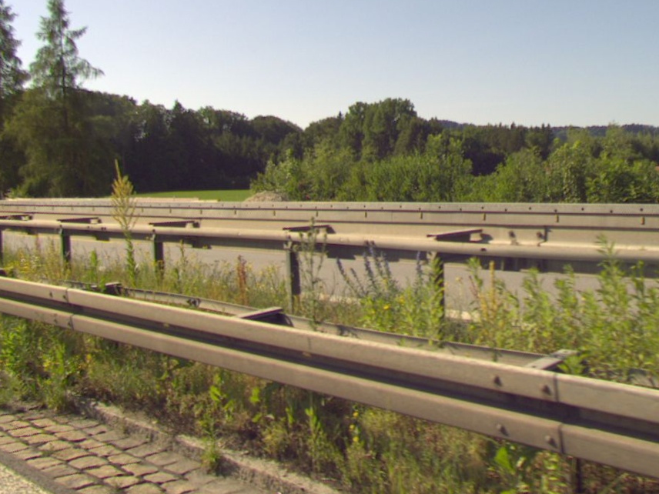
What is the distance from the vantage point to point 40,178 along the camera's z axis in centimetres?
4781

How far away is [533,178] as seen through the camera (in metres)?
20.7

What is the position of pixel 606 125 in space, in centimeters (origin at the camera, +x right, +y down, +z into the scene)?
(711, -301, 1906)

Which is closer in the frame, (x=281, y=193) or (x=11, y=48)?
(x=281, y=193)

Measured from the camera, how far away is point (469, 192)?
22030 mm

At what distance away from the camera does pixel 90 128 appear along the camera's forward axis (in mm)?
46504

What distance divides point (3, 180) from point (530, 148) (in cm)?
4112

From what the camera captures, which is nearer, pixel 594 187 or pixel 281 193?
pixel 594 187

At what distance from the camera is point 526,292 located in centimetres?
760

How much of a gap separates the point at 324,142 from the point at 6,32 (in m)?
33.7

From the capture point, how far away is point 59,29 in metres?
46.8

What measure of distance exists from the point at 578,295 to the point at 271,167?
23723 millimetres

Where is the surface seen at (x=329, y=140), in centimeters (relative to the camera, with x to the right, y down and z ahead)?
(1, -407, 2991)

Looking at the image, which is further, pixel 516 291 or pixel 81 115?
pixel 81 115

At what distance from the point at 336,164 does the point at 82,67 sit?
26.5m

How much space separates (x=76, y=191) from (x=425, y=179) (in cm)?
3032

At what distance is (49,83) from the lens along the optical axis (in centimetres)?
4621

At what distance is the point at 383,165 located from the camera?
24.2 metres

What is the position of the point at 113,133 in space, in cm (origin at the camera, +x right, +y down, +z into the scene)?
(-1366, -709, 4981)

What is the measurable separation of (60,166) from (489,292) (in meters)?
43.1

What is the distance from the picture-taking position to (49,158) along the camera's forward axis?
152 ft

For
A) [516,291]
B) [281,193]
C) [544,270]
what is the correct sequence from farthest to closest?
[281,193] → [516,291] → [544,270]

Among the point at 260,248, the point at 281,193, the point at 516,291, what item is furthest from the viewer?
the point at 281,193
